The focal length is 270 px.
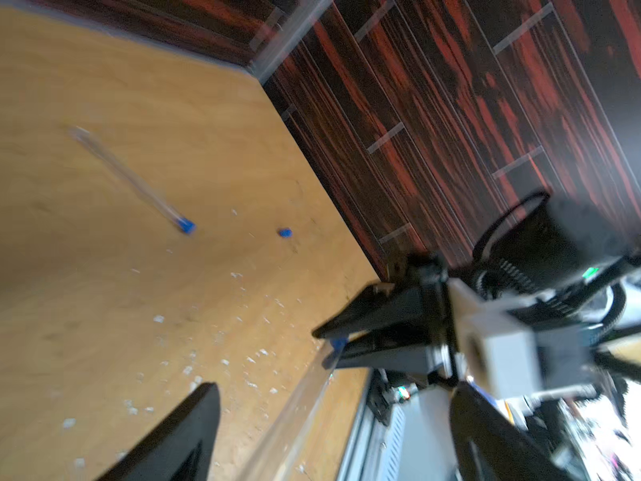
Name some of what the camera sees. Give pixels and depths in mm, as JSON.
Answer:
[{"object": "loose stopper", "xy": [285, 233], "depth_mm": 541}, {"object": "capped tube", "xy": [131, 178], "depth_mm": 353}]

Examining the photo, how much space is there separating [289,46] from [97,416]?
79.6 cm

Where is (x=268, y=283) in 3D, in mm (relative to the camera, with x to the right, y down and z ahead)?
(-86, 69, 456)

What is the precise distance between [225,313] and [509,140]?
68.5cm

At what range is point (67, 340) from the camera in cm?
24.3

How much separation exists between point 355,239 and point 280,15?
0.574m

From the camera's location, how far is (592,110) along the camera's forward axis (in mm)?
535

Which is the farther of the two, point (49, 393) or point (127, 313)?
point (127, 313)

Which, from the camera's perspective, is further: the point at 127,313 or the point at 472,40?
the point at 472,40

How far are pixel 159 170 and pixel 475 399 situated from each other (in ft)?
1.438

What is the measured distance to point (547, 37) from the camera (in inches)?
20.85

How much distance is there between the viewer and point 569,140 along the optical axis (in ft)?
1.854

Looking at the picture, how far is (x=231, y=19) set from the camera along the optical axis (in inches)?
22.61

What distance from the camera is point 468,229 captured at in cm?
70.4

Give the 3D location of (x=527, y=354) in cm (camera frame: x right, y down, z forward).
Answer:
(9.7, 5.0, 12.3)

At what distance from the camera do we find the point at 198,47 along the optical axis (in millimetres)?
580

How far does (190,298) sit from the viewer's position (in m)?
0.342
